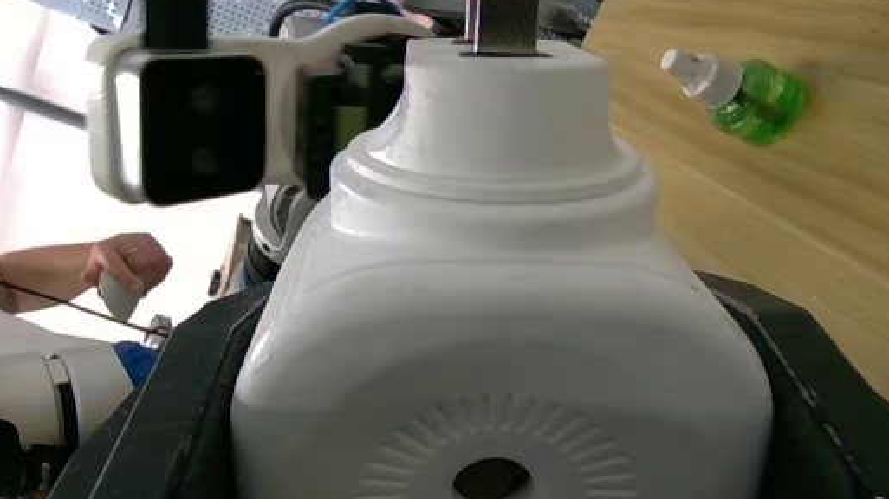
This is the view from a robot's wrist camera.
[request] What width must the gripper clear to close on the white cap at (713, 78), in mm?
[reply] roughly 24 mm
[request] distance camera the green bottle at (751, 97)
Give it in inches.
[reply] Somewhere near 14.5 in.
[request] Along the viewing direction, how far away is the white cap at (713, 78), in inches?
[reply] Approximately 14.1 in.
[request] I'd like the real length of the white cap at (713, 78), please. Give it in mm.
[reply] 42 mm.
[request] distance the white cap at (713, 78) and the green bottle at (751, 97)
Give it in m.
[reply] Approximately 0.029 m.
